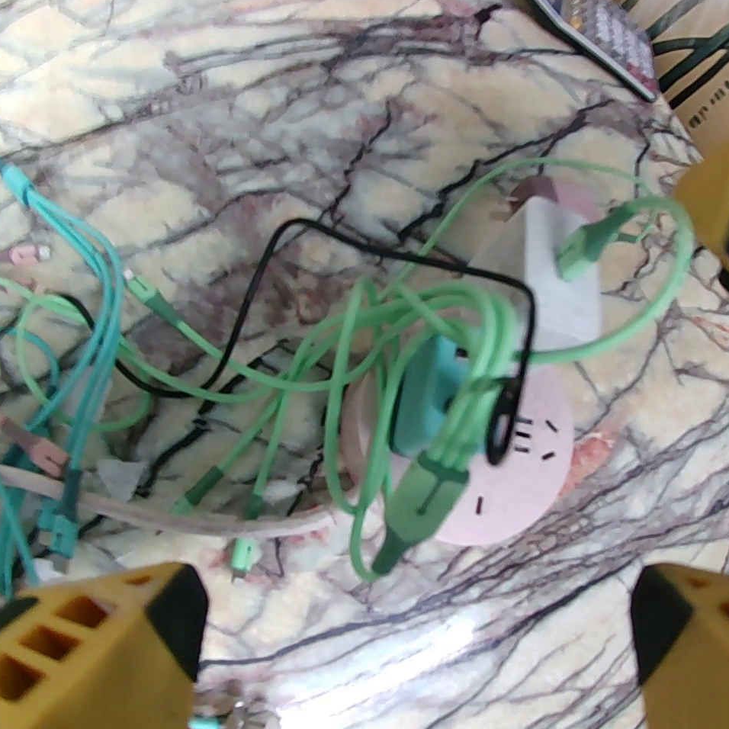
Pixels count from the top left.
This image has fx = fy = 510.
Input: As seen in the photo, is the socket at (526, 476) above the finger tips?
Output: yes
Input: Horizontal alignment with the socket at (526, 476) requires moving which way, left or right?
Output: right
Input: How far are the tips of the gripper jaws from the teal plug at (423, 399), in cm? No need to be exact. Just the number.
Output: 7
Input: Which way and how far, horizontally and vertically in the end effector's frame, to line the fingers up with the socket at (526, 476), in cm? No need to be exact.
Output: right: 5; down: 6
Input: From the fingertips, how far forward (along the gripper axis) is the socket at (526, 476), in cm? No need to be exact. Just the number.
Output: 10
